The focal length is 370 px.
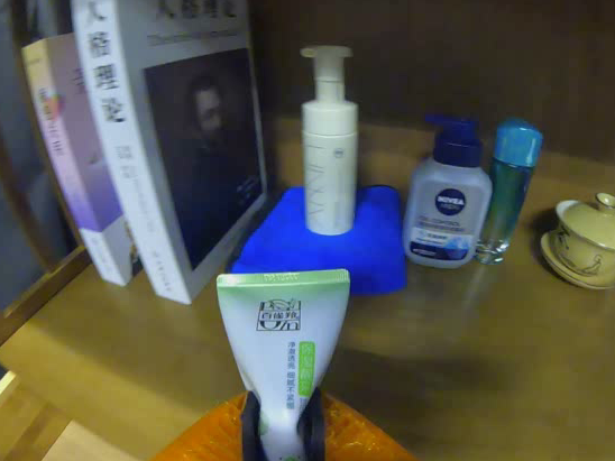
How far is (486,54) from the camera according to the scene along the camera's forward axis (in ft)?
0.90

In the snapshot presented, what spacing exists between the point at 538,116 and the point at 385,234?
0.681ft

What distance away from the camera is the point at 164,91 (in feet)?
0.66

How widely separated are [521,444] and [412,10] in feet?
1.29

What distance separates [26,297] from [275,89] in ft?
1.10

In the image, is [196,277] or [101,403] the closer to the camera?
[101,403]

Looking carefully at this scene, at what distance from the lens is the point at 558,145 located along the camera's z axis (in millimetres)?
295

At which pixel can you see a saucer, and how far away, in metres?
[580,280], 0.247 metres

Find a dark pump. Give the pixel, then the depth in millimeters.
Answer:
(448,200), 255 millimeters

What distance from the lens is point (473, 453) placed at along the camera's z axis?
152 mm

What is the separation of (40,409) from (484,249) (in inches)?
15.06

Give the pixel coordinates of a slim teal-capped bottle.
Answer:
(510, 187)

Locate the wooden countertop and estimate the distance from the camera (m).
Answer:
[517,395], 0.182 m

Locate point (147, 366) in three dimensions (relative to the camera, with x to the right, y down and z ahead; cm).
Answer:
(-10.8, 10.4, 21.6)

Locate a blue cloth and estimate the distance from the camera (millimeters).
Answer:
(377, 249), 280 millimeters

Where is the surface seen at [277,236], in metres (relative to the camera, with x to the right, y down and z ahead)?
(-0.025, 0.005, 0.304)

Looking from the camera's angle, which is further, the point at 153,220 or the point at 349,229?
the point at 349,229

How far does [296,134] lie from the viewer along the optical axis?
38.5cm

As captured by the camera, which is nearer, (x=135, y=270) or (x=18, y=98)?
(x=135, y=270)

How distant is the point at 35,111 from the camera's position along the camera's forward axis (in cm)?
22.4

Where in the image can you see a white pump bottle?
[330,143]

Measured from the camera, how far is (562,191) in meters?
0.32

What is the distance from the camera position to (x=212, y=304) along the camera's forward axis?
10.58 inches
